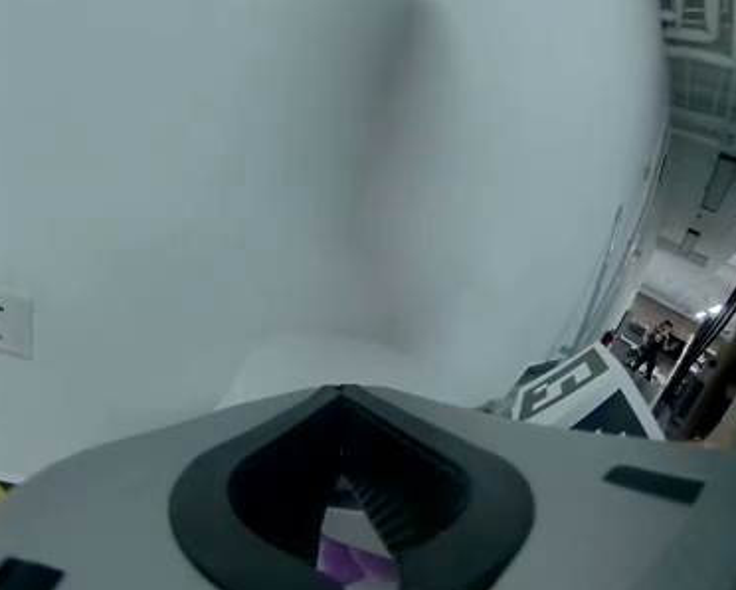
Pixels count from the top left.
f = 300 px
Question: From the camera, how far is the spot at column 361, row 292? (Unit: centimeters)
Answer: 46.5

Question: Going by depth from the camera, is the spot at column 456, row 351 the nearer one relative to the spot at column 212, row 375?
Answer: nope

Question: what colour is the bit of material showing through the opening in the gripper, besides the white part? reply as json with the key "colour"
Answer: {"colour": "purple"}

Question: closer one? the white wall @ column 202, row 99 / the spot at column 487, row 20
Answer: white wall @ column 202, row 99

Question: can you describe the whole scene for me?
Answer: the camera looks over a grey and black gripper at a pale, mostly blank surface that fills most of the view. off to the right, the view opens into a bigger indoor space with ceiling lights and a person standing in the background. a white object with bold dark markings sits in front of that area.

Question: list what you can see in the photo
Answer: a grey and black gripper, a pale wall with a white plate on it, a box or sign with bold dark markings, a person in the background, and a ceiling with lights.

